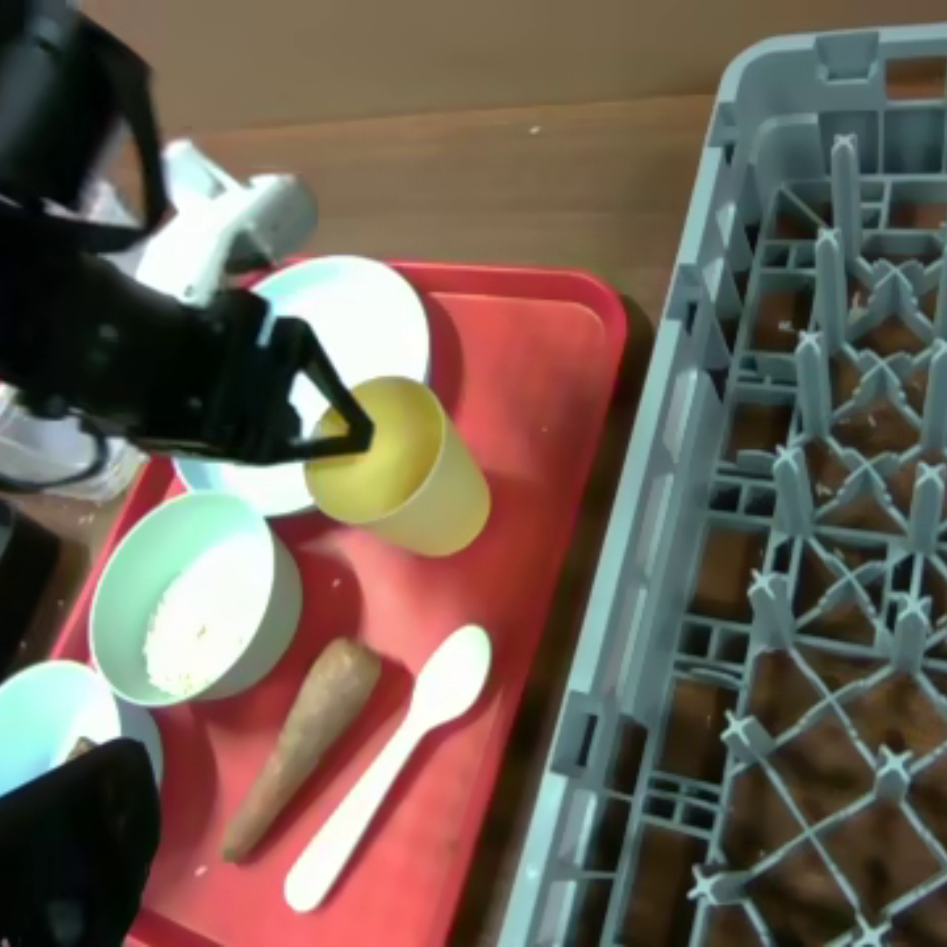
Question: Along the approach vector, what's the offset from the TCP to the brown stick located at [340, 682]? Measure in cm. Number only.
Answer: 26.7

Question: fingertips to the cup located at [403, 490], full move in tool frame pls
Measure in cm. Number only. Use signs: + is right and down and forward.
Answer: -7.9, 10.9, 30.1

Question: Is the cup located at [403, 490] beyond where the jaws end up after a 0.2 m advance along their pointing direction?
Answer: yes

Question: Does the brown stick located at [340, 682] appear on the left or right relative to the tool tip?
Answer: left

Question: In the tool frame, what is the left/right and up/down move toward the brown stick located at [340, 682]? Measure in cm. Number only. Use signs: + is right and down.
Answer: -11.1, 19.8

